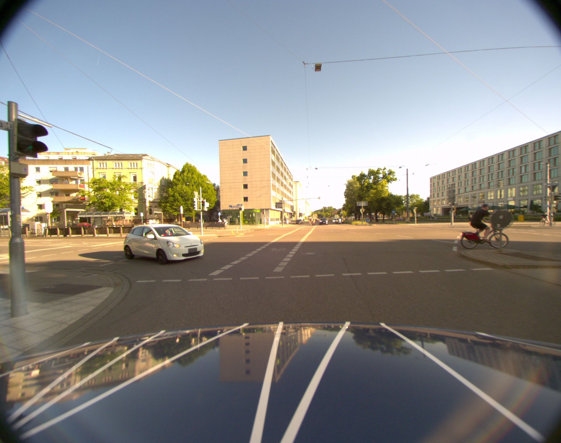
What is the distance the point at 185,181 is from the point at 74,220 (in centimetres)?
2750

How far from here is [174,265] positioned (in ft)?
25.1

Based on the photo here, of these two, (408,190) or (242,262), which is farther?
(408,190)

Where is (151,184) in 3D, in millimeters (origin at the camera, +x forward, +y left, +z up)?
(47273, 31309, 9489)

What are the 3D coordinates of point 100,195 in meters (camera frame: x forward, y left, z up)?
(38.71, 35.52, 5.64)

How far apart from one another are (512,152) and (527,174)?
9792 mm

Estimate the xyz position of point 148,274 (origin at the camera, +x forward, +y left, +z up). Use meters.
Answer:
(6.49, 4.40, -1.69)

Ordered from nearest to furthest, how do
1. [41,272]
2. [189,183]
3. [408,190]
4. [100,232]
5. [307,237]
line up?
[41,272] < [307,237] < [100,232] < [408,190] < [189,183]

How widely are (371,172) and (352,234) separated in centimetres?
4816

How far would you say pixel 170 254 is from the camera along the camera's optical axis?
7.08 metres

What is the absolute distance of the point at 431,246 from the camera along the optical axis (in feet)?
32.3

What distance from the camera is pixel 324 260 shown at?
781 cm

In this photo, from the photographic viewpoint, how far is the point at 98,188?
3863 centimetres

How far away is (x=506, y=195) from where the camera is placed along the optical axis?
2596 inches

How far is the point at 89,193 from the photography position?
38228mm

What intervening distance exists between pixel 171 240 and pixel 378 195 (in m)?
54.2

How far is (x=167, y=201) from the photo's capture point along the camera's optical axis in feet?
142

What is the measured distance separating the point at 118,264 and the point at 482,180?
358 ft

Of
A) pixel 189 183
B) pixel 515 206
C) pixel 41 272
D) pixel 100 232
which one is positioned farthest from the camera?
pixel 515 206

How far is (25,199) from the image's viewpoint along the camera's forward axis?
145ft

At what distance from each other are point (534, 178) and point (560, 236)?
73.3m

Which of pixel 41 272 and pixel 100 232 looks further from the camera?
pixel 100 232

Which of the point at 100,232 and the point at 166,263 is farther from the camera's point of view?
the point at 100,232
